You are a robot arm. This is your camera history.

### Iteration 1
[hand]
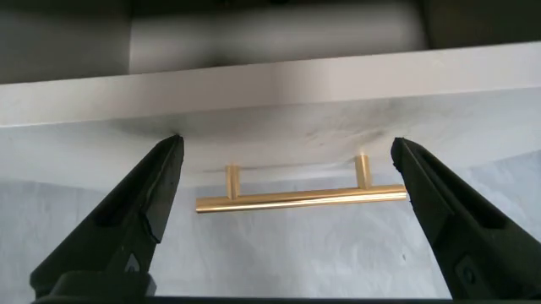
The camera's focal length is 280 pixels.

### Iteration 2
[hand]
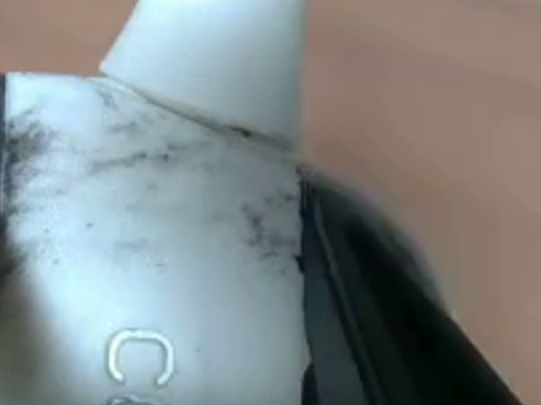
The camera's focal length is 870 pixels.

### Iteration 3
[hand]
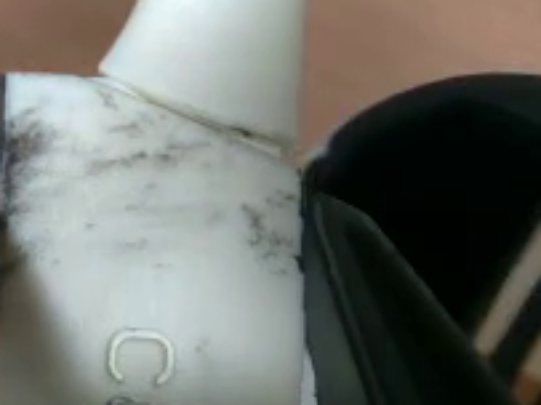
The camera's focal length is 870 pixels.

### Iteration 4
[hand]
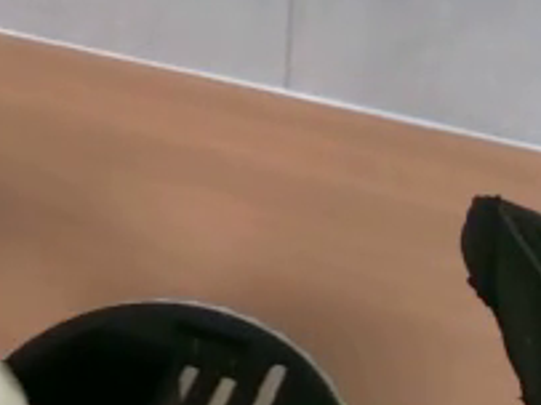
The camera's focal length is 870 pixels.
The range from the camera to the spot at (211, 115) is 30.1in.
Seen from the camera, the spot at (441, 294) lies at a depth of 23.8in.
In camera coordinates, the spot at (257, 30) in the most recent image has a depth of 28.6in.
